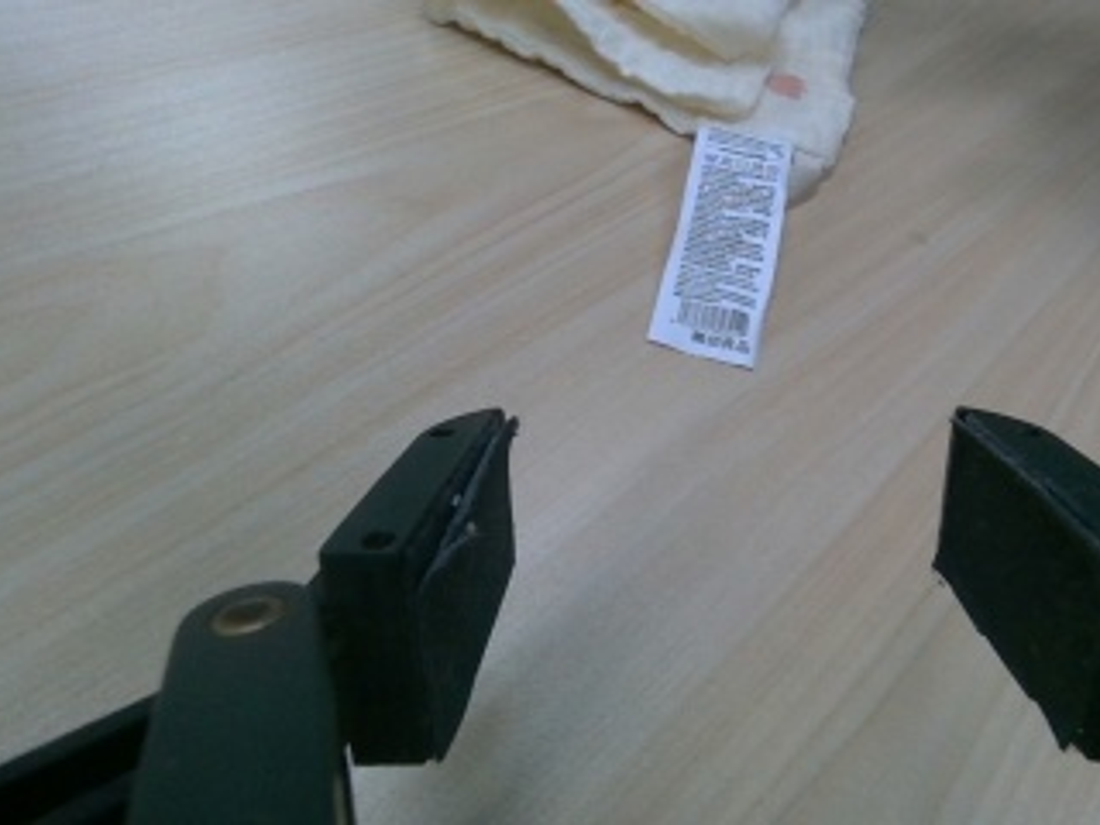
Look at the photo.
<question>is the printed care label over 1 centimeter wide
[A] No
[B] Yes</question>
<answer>B</answer>
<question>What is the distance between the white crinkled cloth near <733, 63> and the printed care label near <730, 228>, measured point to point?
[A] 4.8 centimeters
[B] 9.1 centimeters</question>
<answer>B</answer>
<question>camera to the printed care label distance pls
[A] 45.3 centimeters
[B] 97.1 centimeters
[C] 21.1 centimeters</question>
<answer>C</answer>
